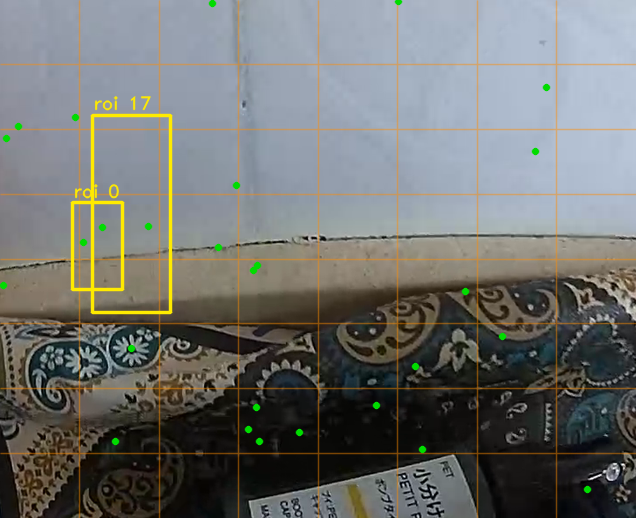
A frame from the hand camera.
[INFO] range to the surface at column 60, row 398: 128 millimetres
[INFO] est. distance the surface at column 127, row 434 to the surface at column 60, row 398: 21 millimetres
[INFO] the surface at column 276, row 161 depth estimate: 131 millimetres
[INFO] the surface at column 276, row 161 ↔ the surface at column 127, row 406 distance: 72 millimetres
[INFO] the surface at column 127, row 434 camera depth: 133 millimetres
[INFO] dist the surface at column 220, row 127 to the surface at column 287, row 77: 20 millimetres
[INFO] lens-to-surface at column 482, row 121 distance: 124 millimetres
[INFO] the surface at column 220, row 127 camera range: 123 millimetres
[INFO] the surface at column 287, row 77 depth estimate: 115 millimetres
